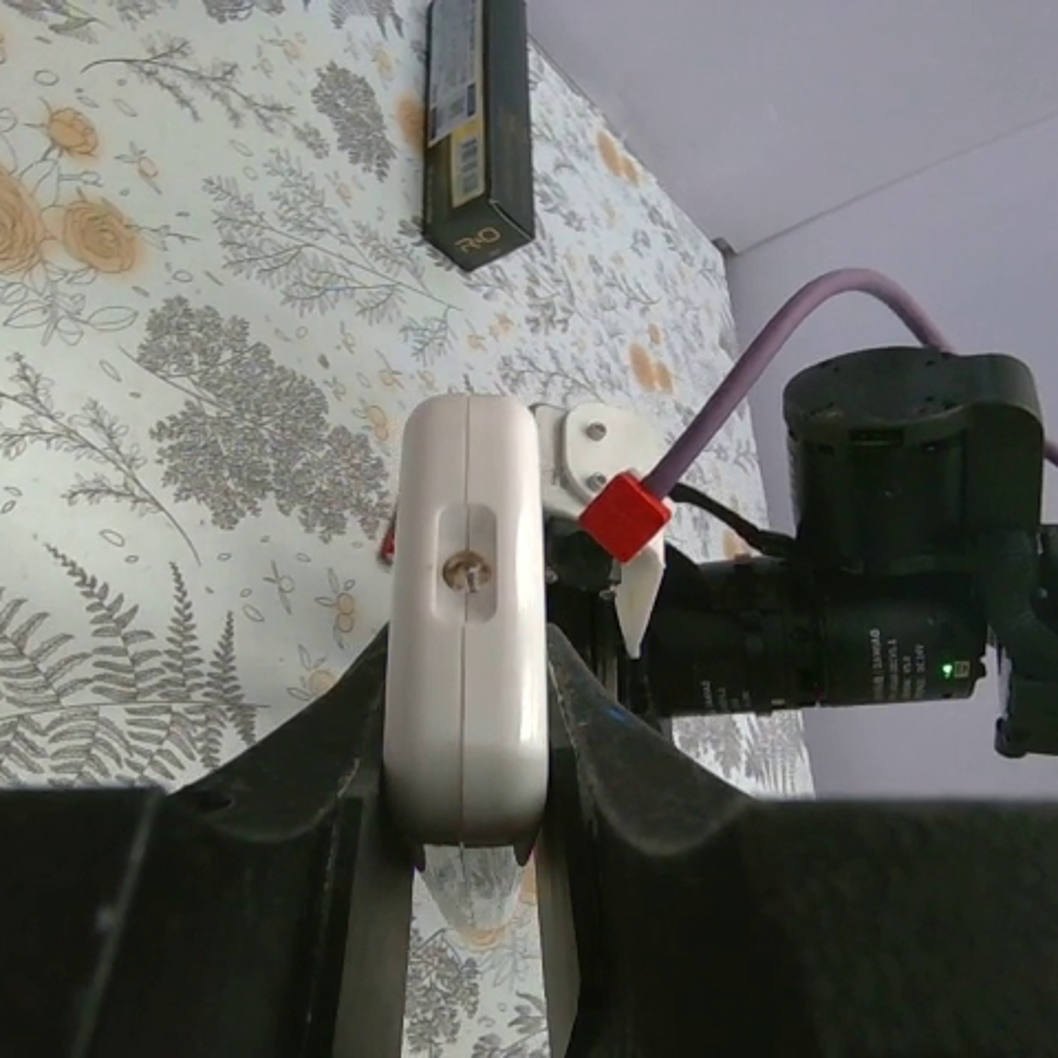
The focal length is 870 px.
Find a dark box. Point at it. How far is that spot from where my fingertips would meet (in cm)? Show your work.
Where the fingertips would meet: at (475, 641), depth ≈ 14.9 cm
Dark box: at (479, 192), depth ≈ 45.2 cm
Forward = object depth − fingertip depth = 45.2 − 14.9 = 30.3 cm
Right of the fingertips ≈ -0.1 cm
Down from the fingertips ≈ -19.8 cm
Total distance = √(forward² + right² + down²) = √(30.3² + (-0.1)² + (-19.8)²) = 36.2 cm
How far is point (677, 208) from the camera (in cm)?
84.9
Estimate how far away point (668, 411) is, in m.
0.703
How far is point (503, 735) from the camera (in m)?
0.087
